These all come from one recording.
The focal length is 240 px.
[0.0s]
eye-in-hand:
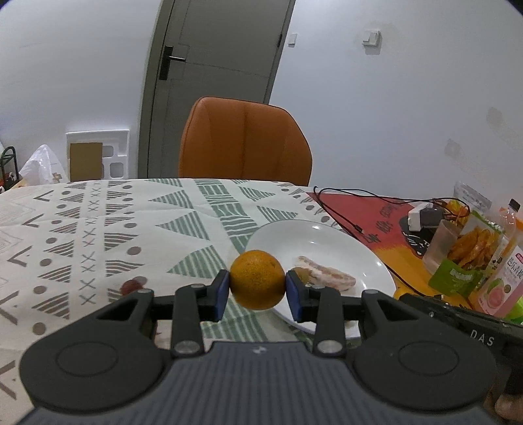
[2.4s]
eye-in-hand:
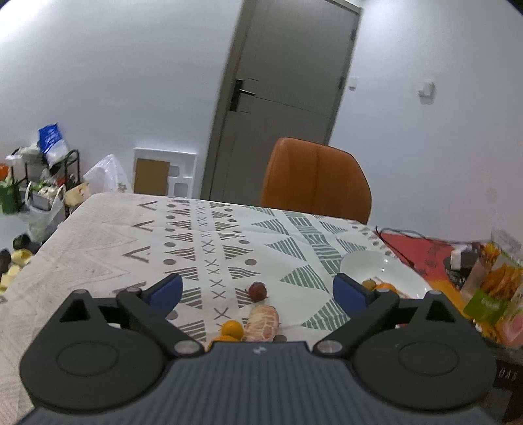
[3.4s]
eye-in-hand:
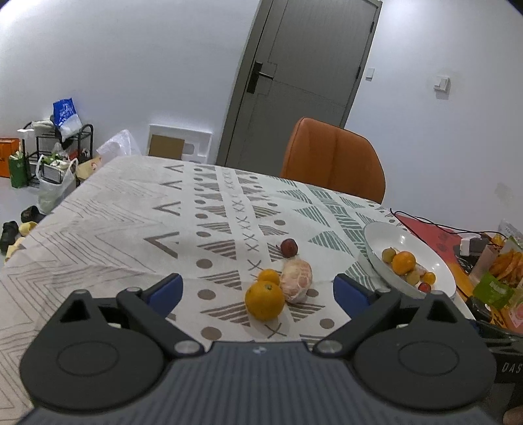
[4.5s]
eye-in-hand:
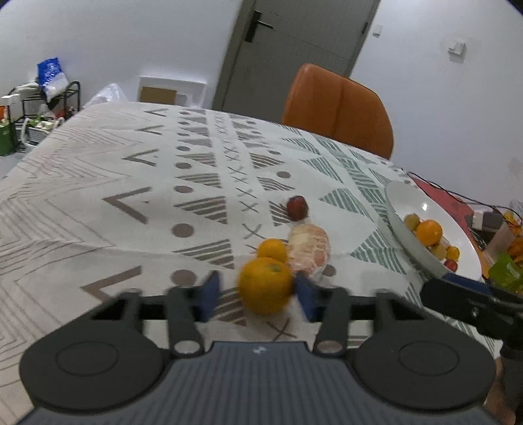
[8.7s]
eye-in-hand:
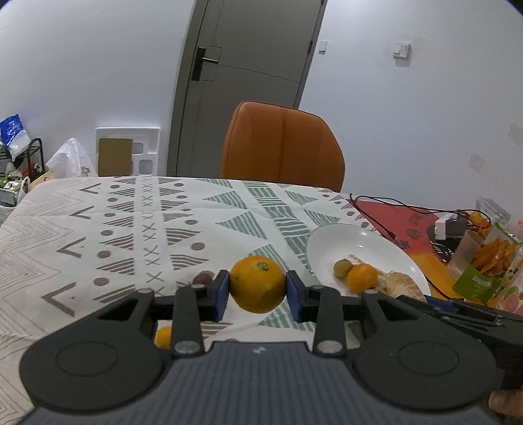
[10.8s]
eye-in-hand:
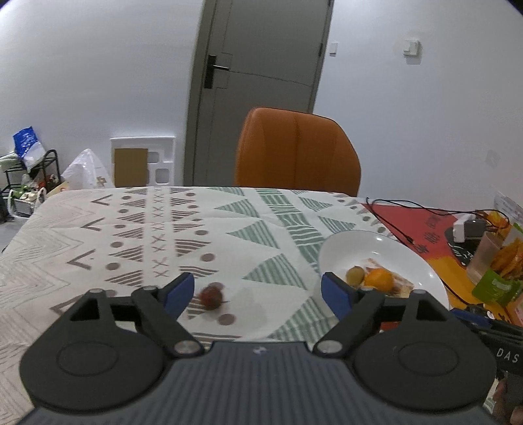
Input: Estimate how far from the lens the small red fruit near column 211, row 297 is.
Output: approx. 24.0 cm
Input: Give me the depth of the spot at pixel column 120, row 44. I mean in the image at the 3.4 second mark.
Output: approx. 115.8 cm
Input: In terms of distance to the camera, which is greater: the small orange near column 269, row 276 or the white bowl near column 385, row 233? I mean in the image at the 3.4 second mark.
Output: the white bowl
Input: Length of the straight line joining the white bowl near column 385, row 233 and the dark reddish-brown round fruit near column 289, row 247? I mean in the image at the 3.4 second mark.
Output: approx. 23.0 cm
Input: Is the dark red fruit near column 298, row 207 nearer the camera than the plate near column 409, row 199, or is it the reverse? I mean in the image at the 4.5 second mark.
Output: the dark red fruit
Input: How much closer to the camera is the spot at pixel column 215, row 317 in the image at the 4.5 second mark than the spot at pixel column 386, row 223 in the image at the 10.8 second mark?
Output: 35.1 cm
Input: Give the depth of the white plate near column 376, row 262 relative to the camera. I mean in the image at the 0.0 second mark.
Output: approx. 32.4 cm
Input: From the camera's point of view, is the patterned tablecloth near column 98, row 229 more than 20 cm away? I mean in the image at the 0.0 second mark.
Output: yep
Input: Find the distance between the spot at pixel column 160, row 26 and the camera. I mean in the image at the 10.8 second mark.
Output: approx. 107.8 cm
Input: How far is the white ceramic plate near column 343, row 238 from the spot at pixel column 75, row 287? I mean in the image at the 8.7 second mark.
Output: approx. 37.6 cm
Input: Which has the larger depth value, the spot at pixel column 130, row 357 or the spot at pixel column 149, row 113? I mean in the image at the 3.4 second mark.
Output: the spot at pixel column 149, row 113
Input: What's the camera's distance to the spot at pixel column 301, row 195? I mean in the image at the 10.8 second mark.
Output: approx. 53.4 cm
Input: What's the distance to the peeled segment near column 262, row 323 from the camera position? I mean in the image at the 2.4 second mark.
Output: approx. 26.1 cm
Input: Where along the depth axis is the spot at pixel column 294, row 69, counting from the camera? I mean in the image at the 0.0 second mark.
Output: approx. 134.8 cm
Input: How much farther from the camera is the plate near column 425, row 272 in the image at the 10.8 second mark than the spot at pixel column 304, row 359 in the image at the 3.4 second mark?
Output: 25.4 cm
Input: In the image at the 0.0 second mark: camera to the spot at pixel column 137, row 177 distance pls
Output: approx. 155.3 cm
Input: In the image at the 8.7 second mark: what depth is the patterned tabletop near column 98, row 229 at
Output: approx. 28.9 cm
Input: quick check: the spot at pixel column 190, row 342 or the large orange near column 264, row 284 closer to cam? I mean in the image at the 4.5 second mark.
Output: the spot at pixel column 190, row 342
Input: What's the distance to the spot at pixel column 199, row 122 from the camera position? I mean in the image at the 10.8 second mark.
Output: approx. 150.5 cm
